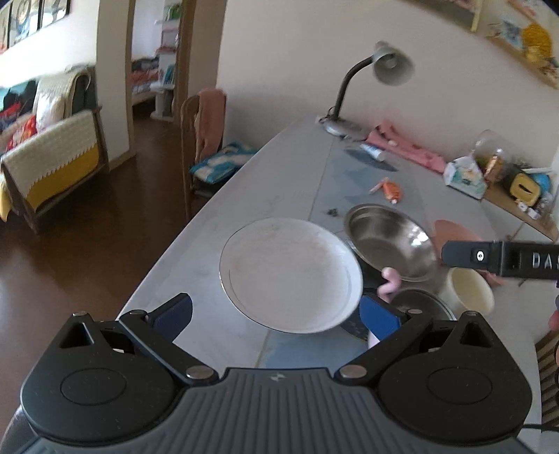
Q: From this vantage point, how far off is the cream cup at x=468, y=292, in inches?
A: The cream cup at x=468, y=292 sits about 15.3 inches away.
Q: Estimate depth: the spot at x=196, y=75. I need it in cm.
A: I'd estimate 232.8 centimetres.
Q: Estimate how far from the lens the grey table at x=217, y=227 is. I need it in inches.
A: That's 17.3 inches.
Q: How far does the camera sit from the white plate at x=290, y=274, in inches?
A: It's 15.3 inches away.
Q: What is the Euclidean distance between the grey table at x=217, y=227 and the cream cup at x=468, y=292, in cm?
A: About 48.4 centimetres.
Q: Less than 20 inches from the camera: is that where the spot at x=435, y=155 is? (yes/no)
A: No
